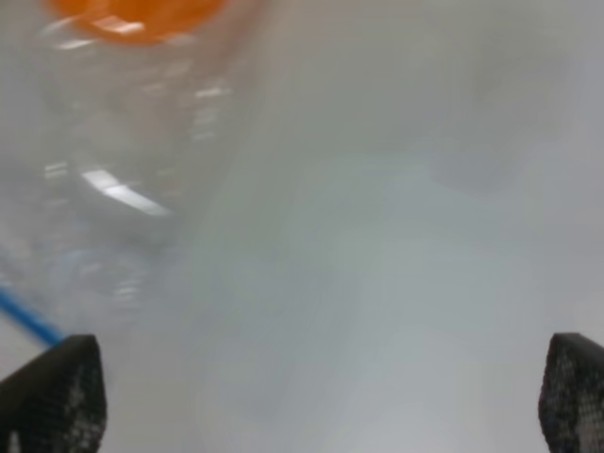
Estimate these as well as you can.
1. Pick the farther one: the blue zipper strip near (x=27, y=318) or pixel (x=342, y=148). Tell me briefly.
The blue zipper strip near (x=27, y=318) sits farther back.
